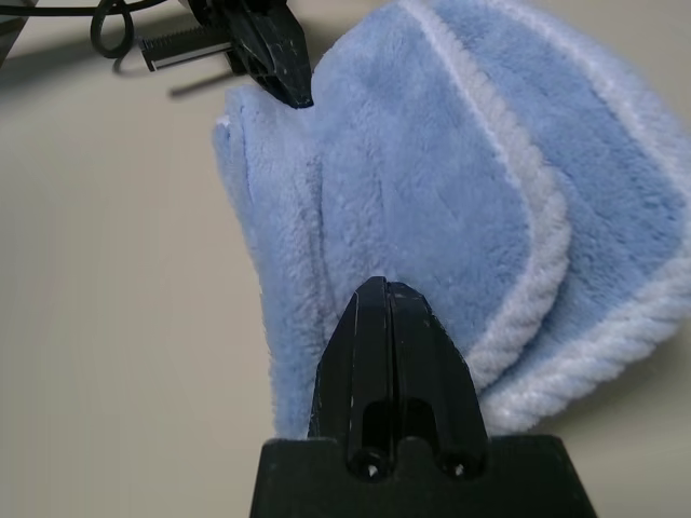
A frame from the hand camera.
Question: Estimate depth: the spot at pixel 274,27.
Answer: 8.5 inches

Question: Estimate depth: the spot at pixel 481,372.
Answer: 4.4 inches

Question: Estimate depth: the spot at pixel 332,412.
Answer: 3.1 inches

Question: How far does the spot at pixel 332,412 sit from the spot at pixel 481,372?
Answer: 2.0 inches

